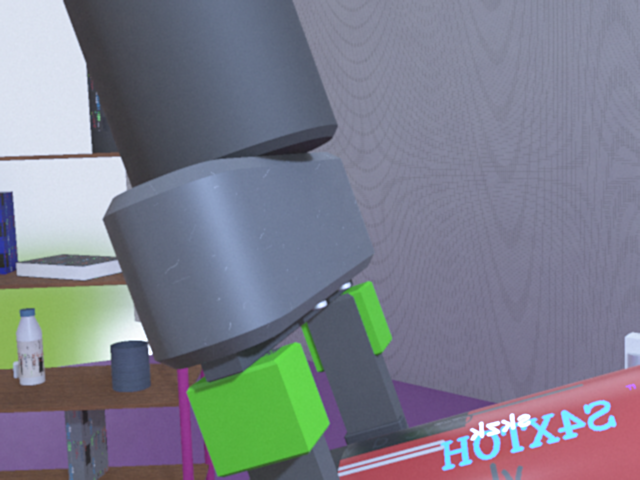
Q1. Determine whether the point at 394,284 is located at a distance greater than 2.6 meters from the camera. Answer in JSON.
A1. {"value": true}

Q2. Can you see whether the point at 158,30 or the point at 508,262 is farther from the camera? Answer in JSON.
A2. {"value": "point at 508,262"}

Q3. What's the length of the vector from the point at 394,284 to the point at 508,262? Use meters. Answer in JSON.
A3. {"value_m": 0.659}

Q4. Check whether the point at 296,449 lies at a greater depth than the point at 481,149. Answer in JSON.
A4. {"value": false}

Q5. If you stretched a string from the point at 121,150 straight to the point at 481,149, how long would it be? Use meters. Answer in JSON.
A5. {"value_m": 3.432}

